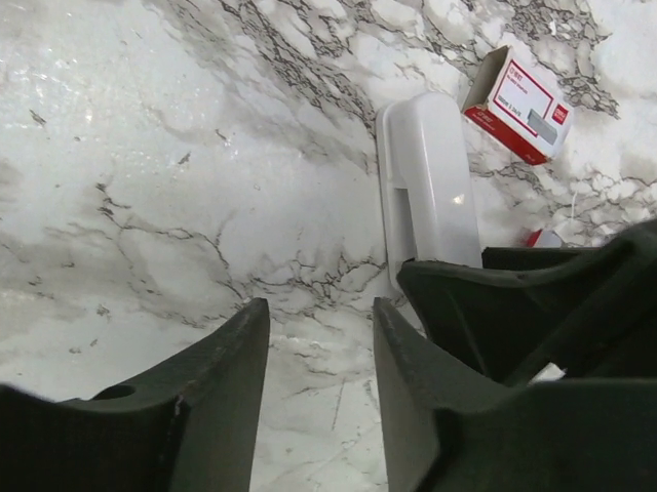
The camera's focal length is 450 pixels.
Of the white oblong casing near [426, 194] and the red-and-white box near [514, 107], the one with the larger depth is the red-and-white box.
